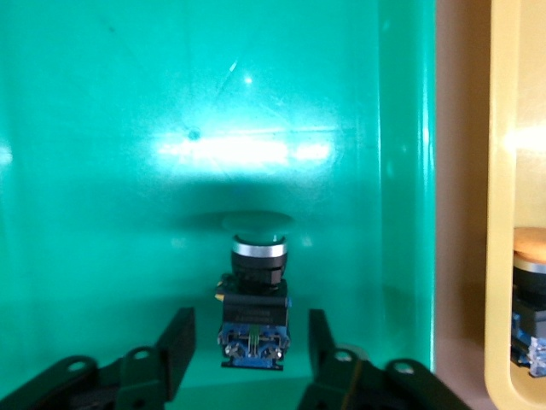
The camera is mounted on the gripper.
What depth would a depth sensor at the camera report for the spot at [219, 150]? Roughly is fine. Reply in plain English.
Estimated at 184 millimetres.
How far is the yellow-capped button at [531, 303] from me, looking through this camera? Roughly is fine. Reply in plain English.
Maybe 185 millimetres.
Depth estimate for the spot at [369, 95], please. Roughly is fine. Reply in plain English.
It's about 187 millimetres away.
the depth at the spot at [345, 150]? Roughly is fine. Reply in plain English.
About 189 millimetres from the camera.
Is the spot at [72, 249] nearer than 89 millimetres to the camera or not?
Nope.
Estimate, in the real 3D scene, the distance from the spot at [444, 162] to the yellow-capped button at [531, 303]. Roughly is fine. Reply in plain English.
Close to 93 millimetres.
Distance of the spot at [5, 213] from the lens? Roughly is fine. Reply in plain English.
The camera is 177 millimetres from the spot at [5, 213].
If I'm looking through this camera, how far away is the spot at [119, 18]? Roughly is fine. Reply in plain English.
It's 173 millimetres away.
